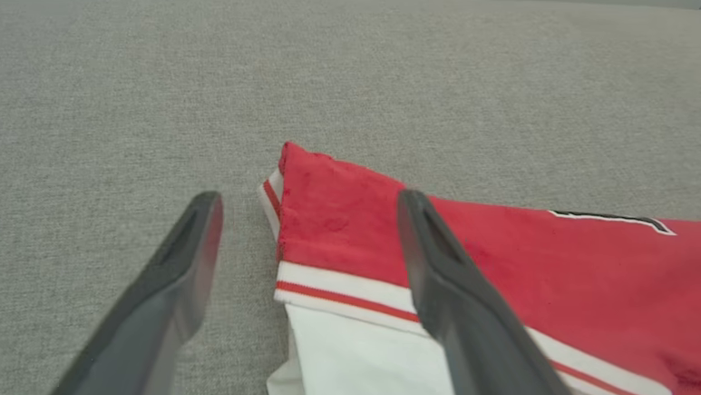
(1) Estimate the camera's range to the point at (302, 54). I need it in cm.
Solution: About 30.7 centimetres.
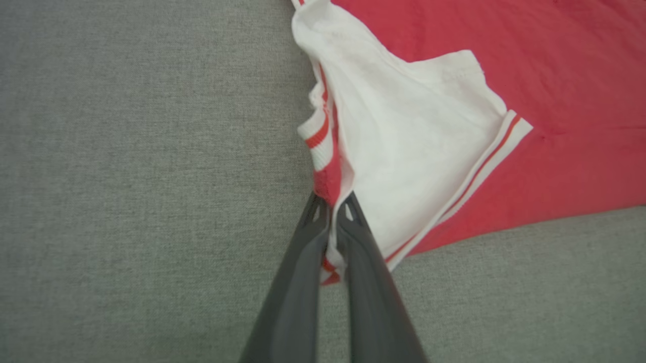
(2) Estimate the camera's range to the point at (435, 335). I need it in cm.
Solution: About 12.7 centimetres.
